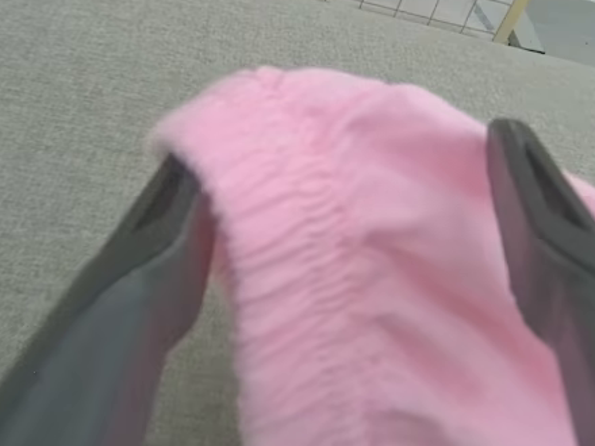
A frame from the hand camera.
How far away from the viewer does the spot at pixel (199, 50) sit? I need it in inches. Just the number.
10.1
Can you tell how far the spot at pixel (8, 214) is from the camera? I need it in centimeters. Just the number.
18.8
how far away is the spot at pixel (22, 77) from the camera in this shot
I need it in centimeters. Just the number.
22.3
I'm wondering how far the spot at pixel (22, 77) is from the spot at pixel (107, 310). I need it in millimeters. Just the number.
175
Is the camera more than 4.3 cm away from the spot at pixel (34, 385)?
Yes
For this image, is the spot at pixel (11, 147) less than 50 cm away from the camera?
Yes
